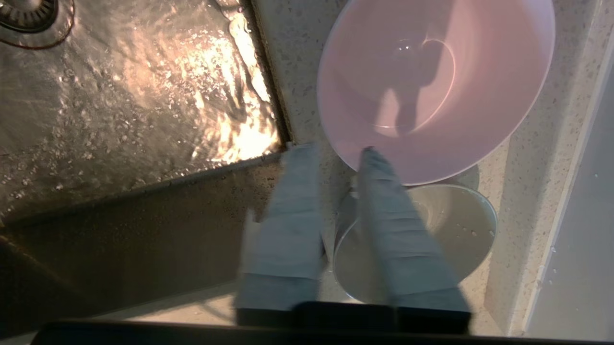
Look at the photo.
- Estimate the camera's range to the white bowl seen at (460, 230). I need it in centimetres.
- 25.5 cm
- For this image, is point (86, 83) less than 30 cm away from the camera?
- nope
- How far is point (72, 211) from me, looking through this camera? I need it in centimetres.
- 46.4 cm
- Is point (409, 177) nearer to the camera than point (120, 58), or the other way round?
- point (409, 177)
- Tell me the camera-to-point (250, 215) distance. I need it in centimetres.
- 38.6 cm
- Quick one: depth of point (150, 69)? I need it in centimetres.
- 38.8 cm
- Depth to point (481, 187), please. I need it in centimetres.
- 25.3 cm
